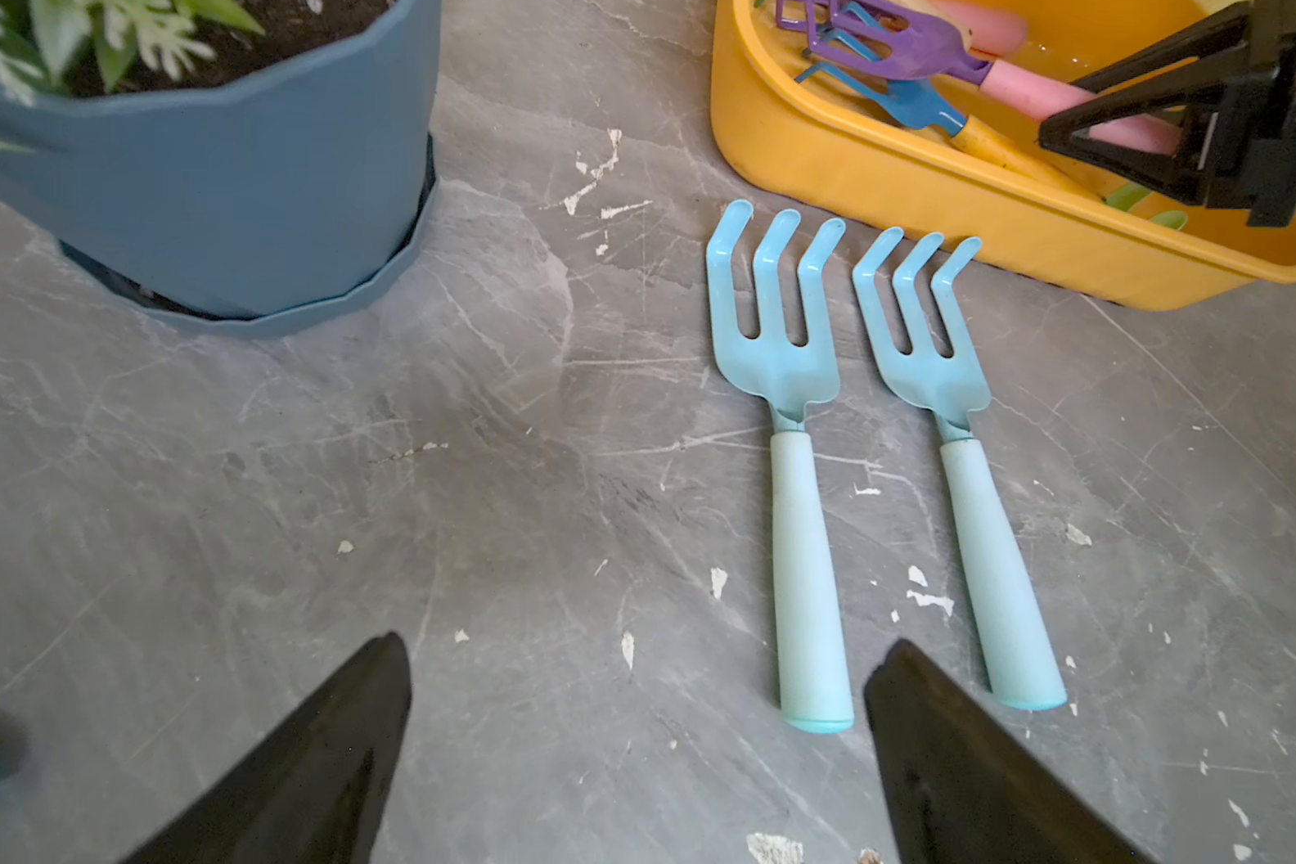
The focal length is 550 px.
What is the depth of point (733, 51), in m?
0.26
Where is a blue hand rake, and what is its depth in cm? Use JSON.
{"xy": [781, 371], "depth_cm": 25.8}
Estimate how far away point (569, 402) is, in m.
0.23
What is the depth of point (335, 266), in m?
0.18
